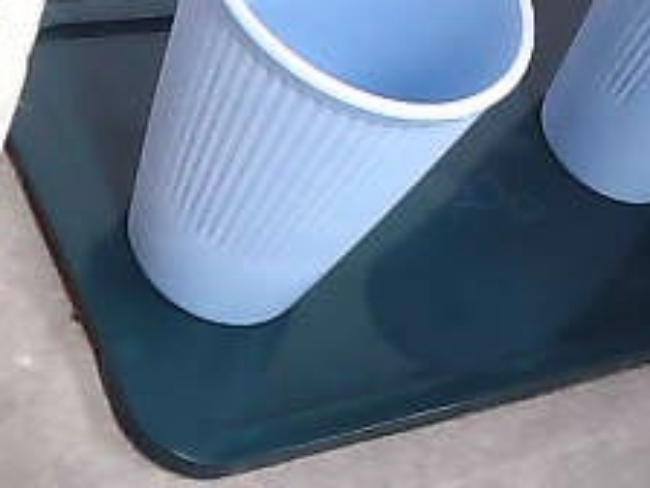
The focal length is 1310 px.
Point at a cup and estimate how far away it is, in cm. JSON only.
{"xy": [355, 13], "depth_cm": 35.2}
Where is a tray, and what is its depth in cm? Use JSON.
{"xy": [509, 283], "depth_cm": 43.8}
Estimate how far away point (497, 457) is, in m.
0.412
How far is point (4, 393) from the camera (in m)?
0.368
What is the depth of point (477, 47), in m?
0.325
